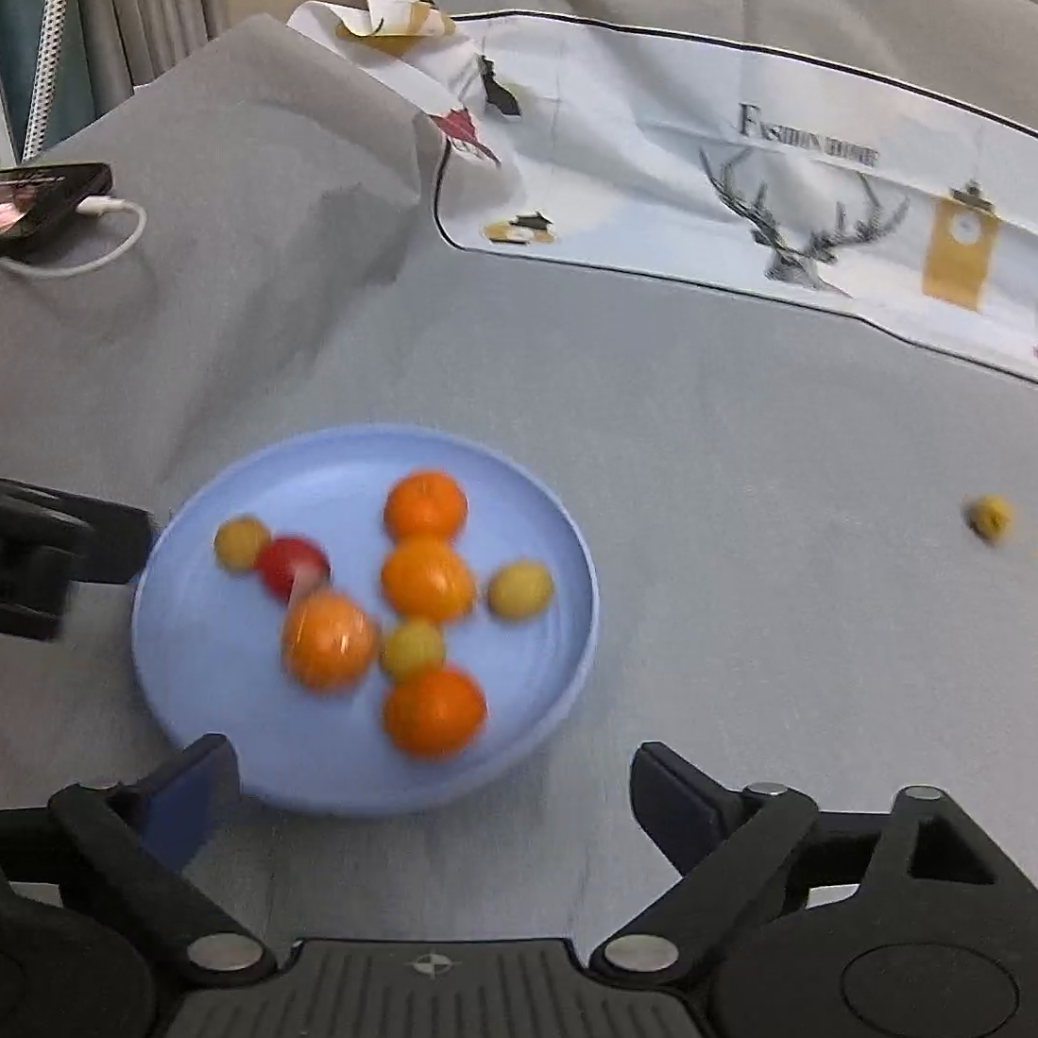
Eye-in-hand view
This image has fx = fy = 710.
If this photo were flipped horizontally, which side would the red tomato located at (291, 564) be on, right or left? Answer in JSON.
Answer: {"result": "right"}
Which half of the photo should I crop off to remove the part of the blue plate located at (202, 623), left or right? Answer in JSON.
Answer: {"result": "left"}
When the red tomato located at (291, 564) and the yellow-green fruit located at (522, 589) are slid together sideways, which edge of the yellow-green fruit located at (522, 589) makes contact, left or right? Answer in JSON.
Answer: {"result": "left"}
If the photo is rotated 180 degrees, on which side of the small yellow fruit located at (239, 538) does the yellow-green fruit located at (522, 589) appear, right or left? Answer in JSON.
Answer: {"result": "left"}
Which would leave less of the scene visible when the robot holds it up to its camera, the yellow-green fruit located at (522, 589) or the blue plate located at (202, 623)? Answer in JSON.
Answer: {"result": "the blue plate"}
